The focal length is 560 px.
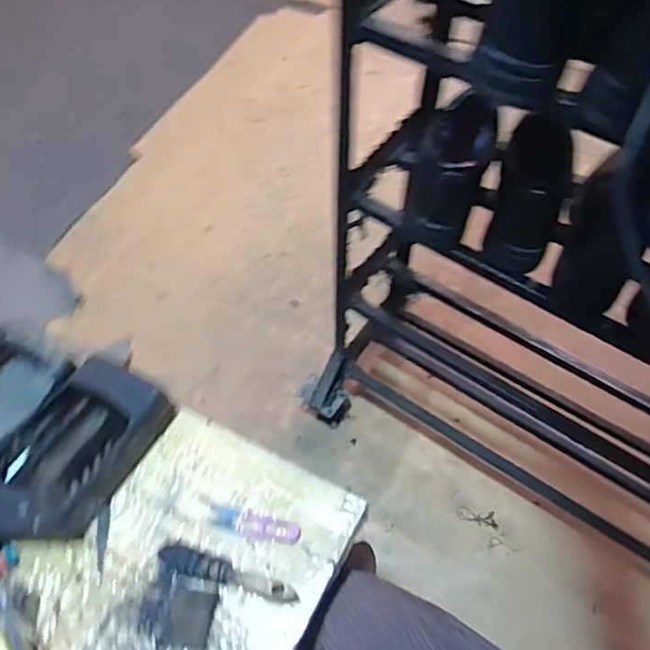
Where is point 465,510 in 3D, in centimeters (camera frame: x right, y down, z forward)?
(28.2, 37.3, 108.5)

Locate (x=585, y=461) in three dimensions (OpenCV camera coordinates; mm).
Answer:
(512, 268, 1055)

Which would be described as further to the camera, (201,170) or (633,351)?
(201,170)

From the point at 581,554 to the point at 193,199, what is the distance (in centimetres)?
128.0

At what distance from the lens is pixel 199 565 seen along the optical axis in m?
0.55

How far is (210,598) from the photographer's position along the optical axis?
54.1cm

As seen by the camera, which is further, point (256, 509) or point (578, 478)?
point (578, 478)

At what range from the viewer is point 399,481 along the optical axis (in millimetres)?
1103

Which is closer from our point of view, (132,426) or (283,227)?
(132,426)

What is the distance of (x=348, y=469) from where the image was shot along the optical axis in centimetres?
109.0

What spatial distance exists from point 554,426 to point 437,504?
28.1 centimetres

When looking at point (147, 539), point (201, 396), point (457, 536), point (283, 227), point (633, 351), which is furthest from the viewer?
point (283, 227)

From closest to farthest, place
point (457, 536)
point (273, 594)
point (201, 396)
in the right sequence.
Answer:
point (273, 594)
point (457, 536)
point (201, 396)

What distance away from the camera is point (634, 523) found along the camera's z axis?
1.06 metres

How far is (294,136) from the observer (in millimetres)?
1683

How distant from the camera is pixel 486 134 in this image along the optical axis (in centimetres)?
71.4

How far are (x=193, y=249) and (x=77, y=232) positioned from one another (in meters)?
0.31

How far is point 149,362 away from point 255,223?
0.46 meters

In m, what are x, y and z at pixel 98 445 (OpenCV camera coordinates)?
(-0.251, 0.135, 0.626)

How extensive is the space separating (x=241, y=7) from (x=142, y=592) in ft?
7.71

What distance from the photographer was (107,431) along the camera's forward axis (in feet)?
2.09

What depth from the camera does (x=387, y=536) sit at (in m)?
1.04

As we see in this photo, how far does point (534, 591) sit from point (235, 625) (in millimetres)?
654
